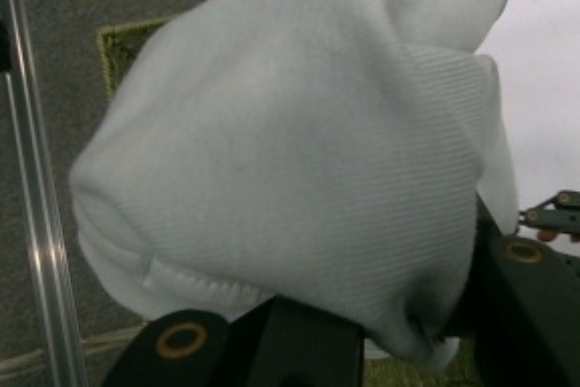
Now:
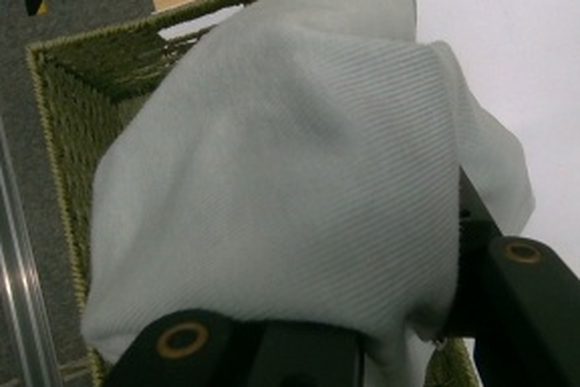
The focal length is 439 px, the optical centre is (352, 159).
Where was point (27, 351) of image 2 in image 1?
[51, 324]
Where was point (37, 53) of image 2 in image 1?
[106, 37]
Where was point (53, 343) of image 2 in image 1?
[76, 318]
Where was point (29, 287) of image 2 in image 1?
[57, 262]
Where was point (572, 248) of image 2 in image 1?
out of view
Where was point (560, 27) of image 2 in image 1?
out of view
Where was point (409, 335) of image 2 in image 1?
on the gripper
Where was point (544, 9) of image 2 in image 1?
out of view
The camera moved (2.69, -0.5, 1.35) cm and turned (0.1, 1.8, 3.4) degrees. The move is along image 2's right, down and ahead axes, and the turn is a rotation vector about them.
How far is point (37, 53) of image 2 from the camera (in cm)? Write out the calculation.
Same point in image 1: (106, 37)
Lens distortion: small
Without the rotation = (106, 37) rotated by (-0.1, -1.8, -3.4) degrees = (81, 51)
Shift in x = 81 - 37 = 44 px
Pixels from centre = 81 - 352 = -271 px
Depth = (focal length * move right - pixels from centre * move ahead) / shift = (439 * 2.69 - (-271) * 1.35) / 44 = (1180.91 - (-365.85)) / 44 = 1546.76 / 44 = 35.2 cm
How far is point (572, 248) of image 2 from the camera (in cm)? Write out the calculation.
Same point in image 1: out of view, so can't triangulate
Estimated depth ~ 42.9 cm
